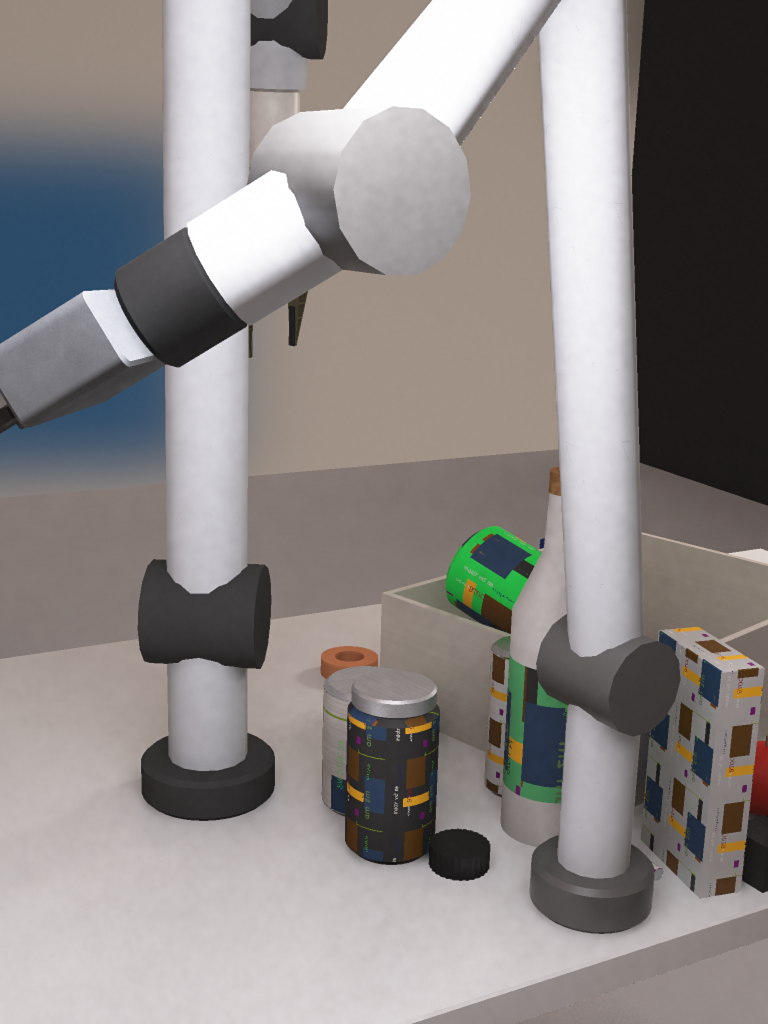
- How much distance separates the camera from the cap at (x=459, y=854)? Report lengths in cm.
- From where the picture was taken, the cap at (x=459, y=854) is about 95.0 cm away.
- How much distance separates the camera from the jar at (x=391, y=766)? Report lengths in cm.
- From the viewpoint of this photo, the jar at (x=391, y=766) is 94.0 cm away.
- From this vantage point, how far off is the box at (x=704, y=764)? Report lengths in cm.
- The distance between the lens and the box at (x=704, y=764) is 91.5 cm.
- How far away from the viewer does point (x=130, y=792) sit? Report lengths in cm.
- In this image, the depth of point (x=130, y=792) is roughly 107.1 cm.
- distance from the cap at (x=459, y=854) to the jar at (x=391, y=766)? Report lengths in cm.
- The actual distance between the cap at (x=459, y=854) and the jar at (x=391, y=766) is close to 8.7 cm.
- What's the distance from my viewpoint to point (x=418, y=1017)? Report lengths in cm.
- The camera's distance to point (x=418, y=1017) comes out to 79.1 cm.
